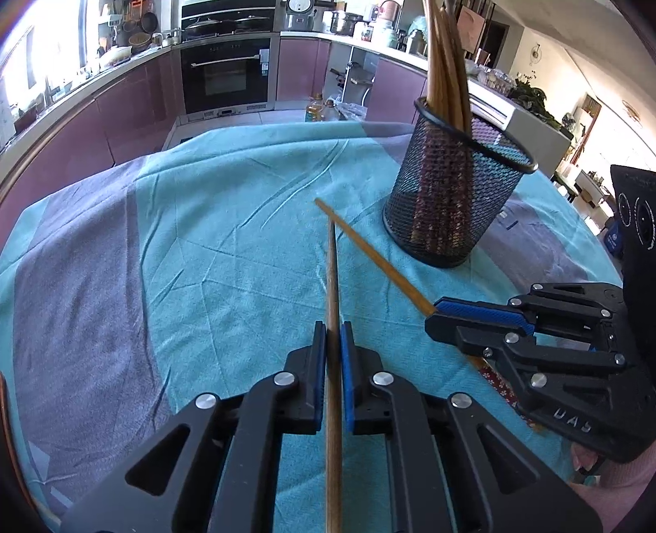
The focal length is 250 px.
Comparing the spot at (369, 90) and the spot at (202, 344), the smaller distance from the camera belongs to the spot at (202, 344).
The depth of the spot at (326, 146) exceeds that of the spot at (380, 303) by 8cm.
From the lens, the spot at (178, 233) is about 14cm away.
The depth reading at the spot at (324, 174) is 20cm.
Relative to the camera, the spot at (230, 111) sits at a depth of 183cm.
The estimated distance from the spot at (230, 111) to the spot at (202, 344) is 237cm.
